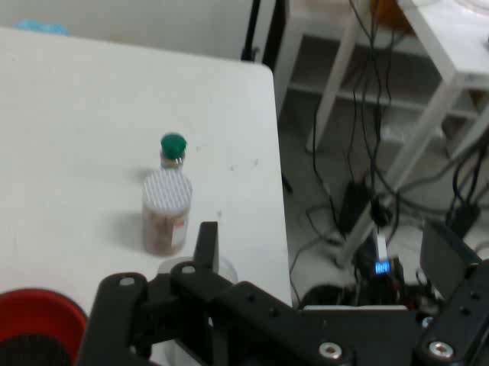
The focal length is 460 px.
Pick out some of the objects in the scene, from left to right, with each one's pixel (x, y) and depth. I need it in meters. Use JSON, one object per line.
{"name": "red bowl", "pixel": [23, 311], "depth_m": 0.550}
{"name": "blue plastic bag", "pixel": [31, 25], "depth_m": 1.050}
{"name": "white side table", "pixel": [83, 123], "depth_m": 0.806}
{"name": "clear plastic container", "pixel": [166, 193], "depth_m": 0.592}
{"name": "bottle with green cap", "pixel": [173, 145], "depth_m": 0.671}
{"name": "white side table", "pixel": [322, 43], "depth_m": 1.749}
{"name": "black power adapter", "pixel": [357, 197], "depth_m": 1.519}
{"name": "orange object", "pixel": [389, 14], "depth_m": 1.347}
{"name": "white side table", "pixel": [454, 36], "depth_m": 0.848}

